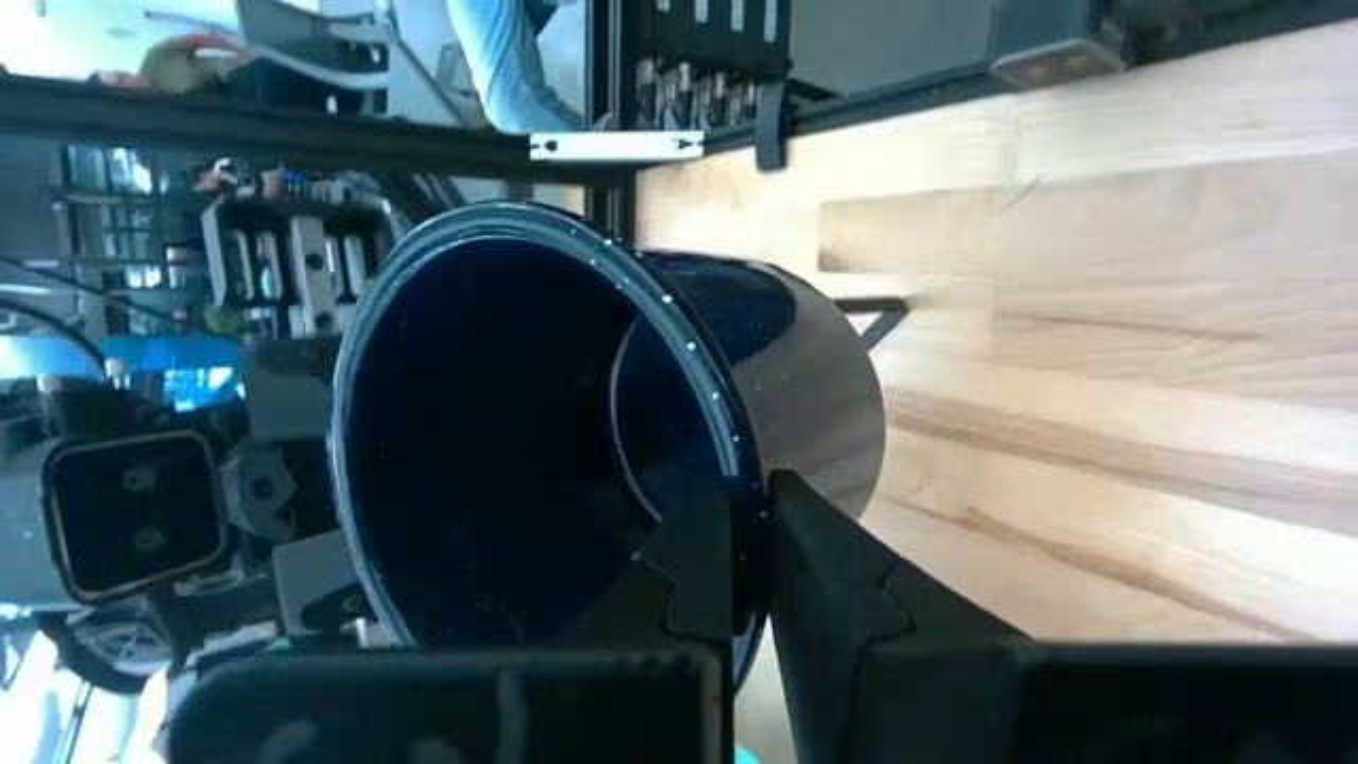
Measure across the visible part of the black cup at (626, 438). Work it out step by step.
True size ≈ 11.9 cm
Edges: (334, 412), (880, 461)
Size in the image = √((880 − 334)² + (461 − 412)²) = 548 px
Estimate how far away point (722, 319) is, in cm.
12.3
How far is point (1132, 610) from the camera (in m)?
0.315
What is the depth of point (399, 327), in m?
0.139
